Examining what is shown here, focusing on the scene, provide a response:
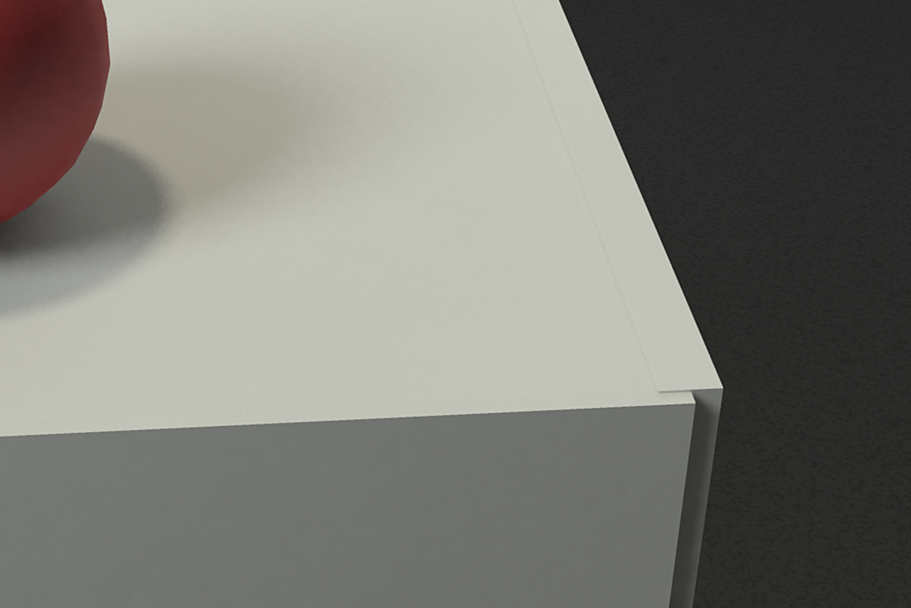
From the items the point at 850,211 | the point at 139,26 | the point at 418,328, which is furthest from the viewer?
the point at 850,211

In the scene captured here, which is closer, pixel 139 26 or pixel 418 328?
pixel 418 328

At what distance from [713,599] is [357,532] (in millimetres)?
792

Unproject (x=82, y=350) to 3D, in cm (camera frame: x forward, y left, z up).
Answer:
(32.2, 6.9, -0.9)

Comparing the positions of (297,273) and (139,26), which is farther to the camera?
(139,26)

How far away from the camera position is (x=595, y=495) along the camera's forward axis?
0.323 metres

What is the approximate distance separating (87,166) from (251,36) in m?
0.076

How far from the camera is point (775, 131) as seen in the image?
1616 mm

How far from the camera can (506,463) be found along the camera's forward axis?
0.316m

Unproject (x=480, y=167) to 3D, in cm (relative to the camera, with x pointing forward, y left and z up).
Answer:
(38.6, -0.6, 3.0)

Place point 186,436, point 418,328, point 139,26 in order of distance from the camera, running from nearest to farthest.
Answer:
point 186,436, point 418,328, point 139,26

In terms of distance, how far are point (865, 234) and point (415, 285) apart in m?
1.173

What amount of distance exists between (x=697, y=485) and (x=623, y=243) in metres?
0.056

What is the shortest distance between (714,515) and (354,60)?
0.770 meters

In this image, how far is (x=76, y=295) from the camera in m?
0.337

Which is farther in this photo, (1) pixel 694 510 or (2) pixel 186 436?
(1) pixel 694 510

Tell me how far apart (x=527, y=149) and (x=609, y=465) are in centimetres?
9.9

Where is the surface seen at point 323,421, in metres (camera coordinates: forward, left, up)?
(0.306, 0.023, -0.021)

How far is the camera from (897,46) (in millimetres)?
1784

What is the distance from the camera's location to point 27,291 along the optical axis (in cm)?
33.8

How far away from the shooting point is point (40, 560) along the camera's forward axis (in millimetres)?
315

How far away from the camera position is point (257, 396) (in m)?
0.311

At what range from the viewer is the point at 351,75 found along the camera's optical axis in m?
0.423
